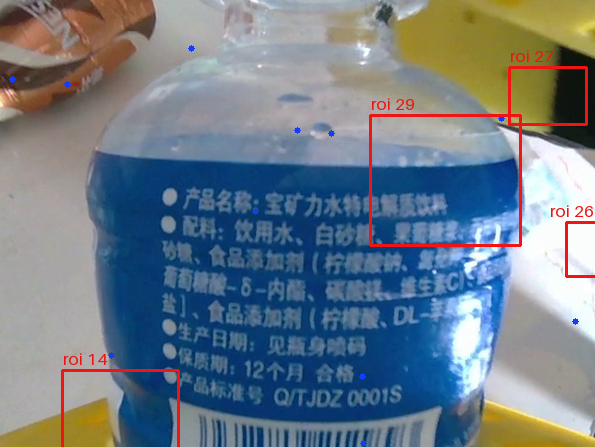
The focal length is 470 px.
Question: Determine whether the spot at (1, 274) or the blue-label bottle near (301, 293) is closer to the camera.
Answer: blue-label bottle near (301, 293)

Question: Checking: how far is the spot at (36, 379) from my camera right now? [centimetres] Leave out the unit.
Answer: 20.2

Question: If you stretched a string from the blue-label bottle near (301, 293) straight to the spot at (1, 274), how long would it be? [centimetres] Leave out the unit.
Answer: 22.1

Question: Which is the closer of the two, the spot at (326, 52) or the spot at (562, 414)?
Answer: spot at (326, 52)

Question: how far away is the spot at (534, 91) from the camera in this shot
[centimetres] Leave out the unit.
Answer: 12.5

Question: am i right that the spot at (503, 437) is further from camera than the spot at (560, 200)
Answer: No.

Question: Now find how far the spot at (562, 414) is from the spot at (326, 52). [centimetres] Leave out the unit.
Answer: 33.9

